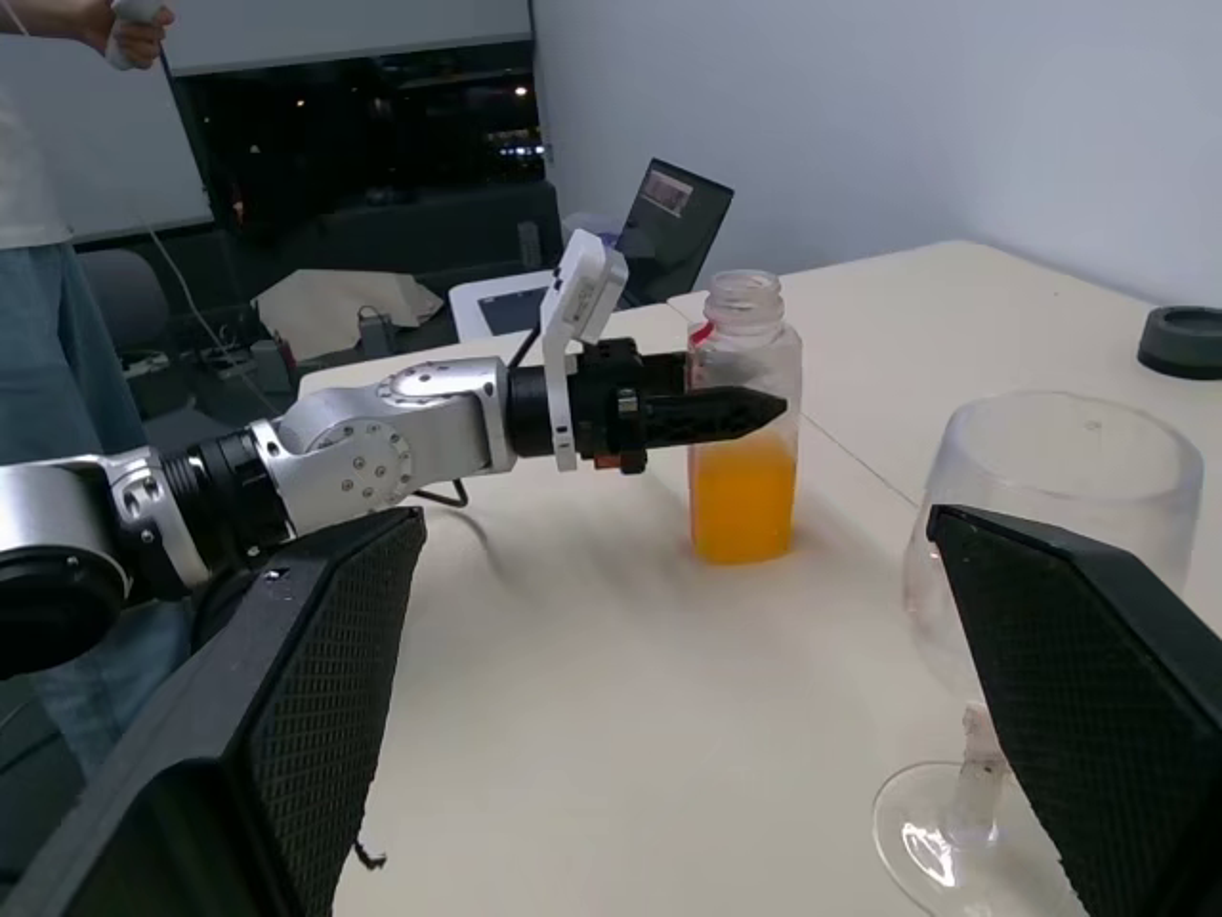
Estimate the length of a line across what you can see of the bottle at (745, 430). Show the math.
Real span: about 15.7 cm
Edge pixels: (745, 272), (745, 562)
Apparent span = 562 - 272 = 290 px
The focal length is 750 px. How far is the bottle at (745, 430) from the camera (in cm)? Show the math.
Depth = focal length * real span / apparent span = 750 * 15.7 / 290 = 40.6 cm
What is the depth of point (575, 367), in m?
0.371
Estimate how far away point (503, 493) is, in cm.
50.6
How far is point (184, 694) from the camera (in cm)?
6.0
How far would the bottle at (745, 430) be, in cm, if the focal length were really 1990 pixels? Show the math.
Depth = focal length * real span / apparent span = 1990 * 15.7 / 290 = 107.7 cm
